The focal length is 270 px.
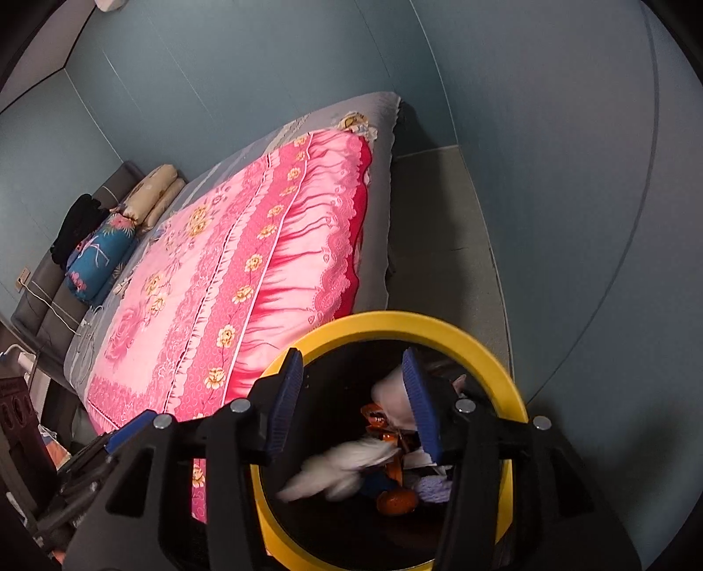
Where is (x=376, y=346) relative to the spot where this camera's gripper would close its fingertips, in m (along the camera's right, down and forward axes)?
(0.023, 0.027, 0.146)

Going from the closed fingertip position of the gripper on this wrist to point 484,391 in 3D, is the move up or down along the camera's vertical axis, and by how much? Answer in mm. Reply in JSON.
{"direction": "down", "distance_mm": 52}

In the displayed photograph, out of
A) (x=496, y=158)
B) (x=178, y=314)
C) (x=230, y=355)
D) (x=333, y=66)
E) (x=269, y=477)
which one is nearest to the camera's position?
(x=269, y=477)

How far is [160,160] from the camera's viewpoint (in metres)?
1.75

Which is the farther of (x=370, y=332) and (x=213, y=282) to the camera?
(x=213, y=282)

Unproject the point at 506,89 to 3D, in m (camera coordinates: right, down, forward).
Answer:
(0.239, -0.305, 0.287)

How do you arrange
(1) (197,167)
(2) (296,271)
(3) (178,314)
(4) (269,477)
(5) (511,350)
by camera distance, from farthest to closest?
(1) (197,167), (5) (511,350), (3) (178,314), (2) (296,271), (4) (269,477)

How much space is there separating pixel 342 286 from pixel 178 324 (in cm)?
43.7

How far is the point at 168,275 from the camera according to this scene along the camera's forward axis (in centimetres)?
76.9

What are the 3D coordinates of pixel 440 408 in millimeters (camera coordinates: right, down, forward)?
(31, 44, 87)

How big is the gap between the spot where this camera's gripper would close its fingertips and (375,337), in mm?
140

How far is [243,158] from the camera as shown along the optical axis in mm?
1374

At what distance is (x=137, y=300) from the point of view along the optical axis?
0.82 metres

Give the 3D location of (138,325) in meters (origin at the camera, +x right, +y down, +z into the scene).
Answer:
(-0.725, 0.135, 0.689)

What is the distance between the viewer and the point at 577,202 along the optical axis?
0.633ft

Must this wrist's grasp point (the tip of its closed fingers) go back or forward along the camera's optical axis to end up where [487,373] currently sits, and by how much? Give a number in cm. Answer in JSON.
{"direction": "forward", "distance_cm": 6.1}

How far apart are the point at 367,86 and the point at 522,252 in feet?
4.39

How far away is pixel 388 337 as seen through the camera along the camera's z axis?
26.1cm

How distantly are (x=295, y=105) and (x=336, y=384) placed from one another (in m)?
1.67

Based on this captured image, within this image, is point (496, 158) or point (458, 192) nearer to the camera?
point (496, 158)

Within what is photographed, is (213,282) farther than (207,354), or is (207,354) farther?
(213,282)

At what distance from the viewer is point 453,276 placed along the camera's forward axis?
905 mm

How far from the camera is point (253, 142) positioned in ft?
5.16

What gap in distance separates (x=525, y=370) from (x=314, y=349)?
0.50 meters

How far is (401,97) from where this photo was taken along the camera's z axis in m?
1.26

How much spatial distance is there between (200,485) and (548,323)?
23.40 inches

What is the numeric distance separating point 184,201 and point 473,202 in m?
1.69
